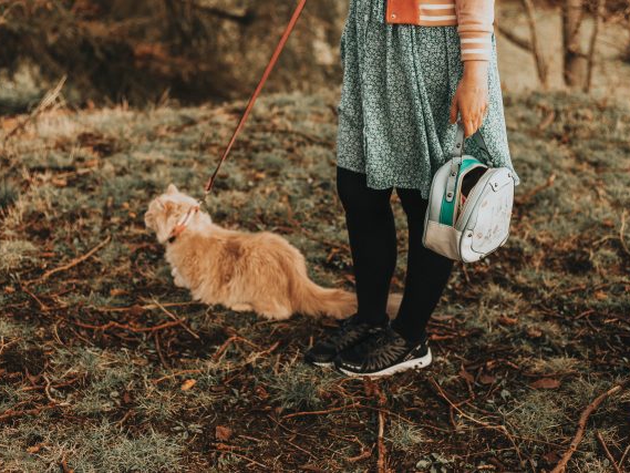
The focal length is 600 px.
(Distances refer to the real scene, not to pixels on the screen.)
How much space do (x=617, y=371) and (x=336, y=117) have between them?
366 cm

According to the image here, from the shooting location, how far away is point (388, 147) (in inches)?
82.2

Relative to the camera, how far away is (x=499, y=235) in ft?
6.30

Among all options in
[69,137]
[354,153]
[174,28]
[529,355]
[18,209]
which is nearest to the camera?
[354,153]

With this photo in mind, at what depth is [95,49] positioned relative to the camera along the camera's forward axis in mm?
6911

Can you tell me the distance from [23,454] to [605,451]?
199cm

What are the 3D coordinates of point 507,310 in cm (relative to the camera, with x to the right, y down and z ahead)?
(99, 38, 305)

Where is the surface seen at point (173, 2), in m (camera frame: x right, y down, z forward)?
(-1.86, -3.07, 7.85)

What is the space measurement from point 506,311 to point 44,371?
2167 mm

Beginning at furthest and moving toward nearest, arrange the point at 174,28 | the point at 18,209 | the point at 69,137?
the point at 174,28 → the point at 69,137 → the point at 18,209

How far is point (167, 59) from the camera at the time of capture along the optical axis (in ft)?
24.4

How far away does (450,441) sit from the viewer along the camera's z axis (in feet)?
7.23

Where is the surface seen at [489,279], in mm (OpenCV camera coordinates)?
(989, 244, 3358)

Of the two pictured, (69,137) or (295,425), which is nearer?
(295,425)

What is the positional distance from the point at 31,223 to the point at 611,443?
329 cm

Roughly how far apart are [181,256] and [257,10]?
616cm

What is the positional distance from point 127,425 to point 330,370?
0.83 meters

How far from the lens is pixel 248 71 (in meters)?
8.56

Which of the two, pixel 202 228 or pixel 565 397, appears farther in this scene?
pixel 202 228

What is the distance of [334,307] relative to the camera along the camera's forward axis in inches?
109

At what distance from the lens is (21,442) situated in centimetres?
207

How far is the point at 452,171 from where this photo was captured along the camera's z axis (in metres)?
1.88

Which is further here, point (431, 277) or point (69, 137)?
point (69, 137)
